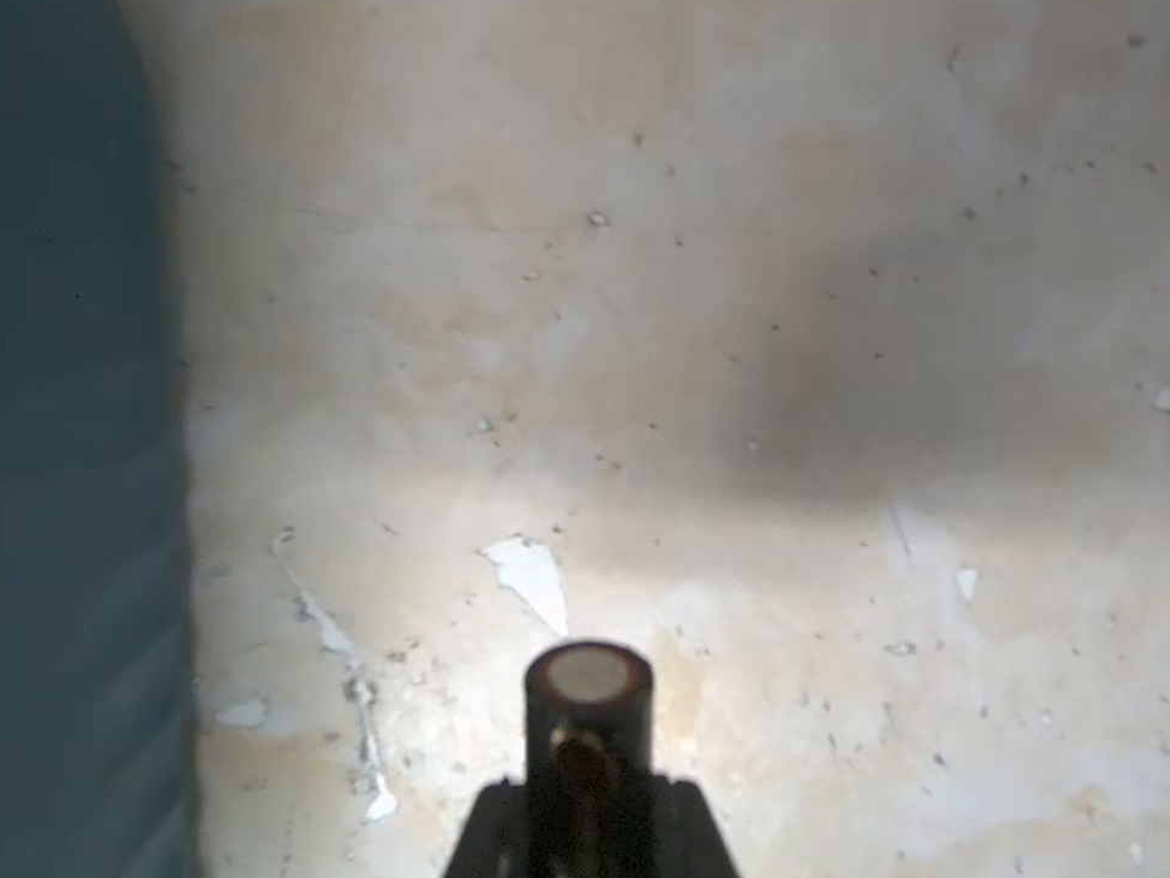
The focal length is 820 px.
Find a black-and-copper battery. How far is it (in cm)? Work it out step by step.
Location: (589, 681)
Endpoints: (527, 874), (649, 874)
Size in pixels = 649 − 527 = 122 px
Real size ≈ 1.1 cm
Depth = focal length × real size ÷ size in pixels = 820 × 1.1 ÷ 122 = 7.4 cm
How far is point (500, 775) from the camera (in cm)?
15.6
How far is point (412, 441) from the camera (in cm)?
15.1
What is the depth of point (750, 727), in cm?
15.1
